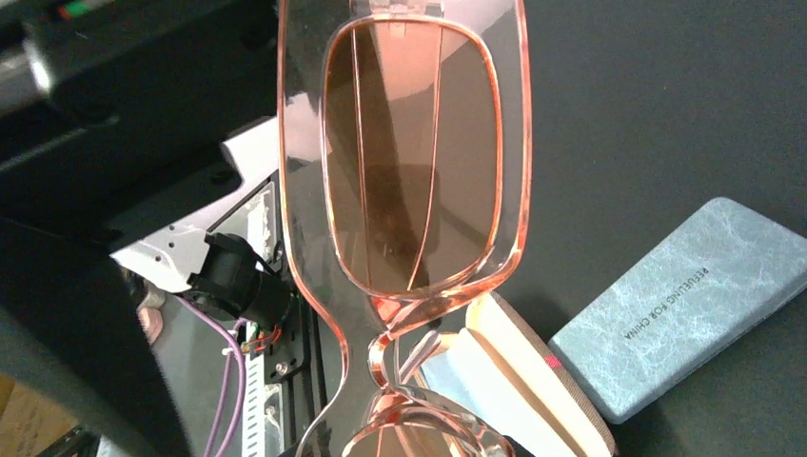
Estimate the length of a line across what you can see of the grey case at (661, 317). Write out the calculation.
Actual span ~ 15.5 cm
Opposite edges: (578, 382), (780, 226)
Span in pixels = sqrt((780 - 578)**2 + (382 - 226)**2) = 255 px
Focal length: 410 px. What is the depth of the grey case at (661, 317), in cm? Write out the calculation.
Depth = focal length * actual span / span in pixels = 410 * 15.5 / 255 = 24.9 cm
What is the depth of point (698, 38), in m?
0.376
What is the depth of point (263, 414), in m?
0.486
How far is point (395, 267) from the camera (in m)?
0.082
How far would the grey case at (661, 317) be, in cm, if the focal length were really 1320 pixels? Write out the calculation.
Depth = focal length * actual span / span in pixels = 1320 * 15.5 / 255 = 80.2 cm
